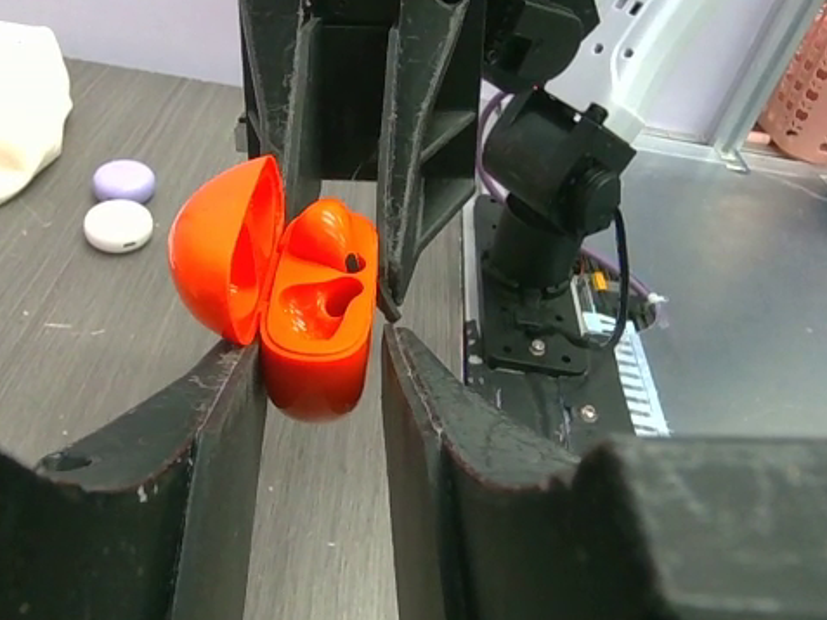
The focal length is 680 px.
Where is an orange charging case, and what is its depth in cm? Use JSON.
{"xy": [293, 288], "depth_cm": 13.0}
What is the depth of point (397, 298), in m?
0.156
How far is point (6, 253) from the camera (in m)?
0.482
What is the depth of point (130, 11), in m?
0.735
